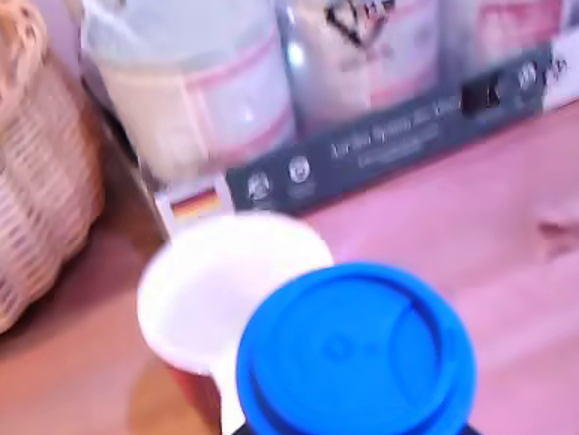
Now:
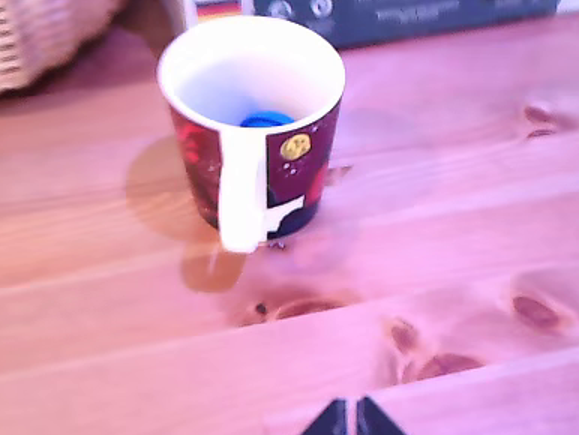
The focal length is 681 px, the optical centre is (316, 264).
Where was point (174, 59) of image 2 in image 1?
[149, 288]
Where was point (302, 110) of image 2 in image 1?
hidden
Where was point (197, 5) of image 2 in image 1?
[171, 205]
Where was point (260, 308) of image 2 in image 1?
out of view
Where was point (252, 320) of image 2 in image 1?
out of view
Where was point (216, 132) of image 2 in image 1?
[208, 377]
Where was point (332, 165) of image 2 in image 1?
hidden
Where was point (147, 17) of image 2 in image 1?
[129, 214]
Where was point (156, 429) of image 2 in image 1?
out of view
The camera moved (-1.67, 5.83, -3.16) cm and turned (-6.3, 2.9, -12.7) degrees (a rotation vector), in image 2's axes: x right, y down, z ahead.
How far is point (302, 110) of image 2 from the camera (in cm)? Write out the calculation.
Match in image 1: hidden, so can't triangulate
Depth by eye: about 35.0 cm
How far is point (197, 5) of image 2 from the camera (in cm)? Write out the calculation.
Match in image 1: (171, 205)
Lens distortion: small
Corrected for the turn = (171, 205) rotated by (6.3, -2.9, 12.7) degrees = (157, 92)
Disparity in y = 92 - 5 = 87 px
Pixels from centre = 92 - 264 = -172 px
Depth = (focal length * move down - pixels from centre * move ahead) / disparity = (681 * 5.83 - (-172) * (-3.16)) / 87 = (3970.23 - 543.52) / 87 = 3426.71 / 87 = 39.4 cm
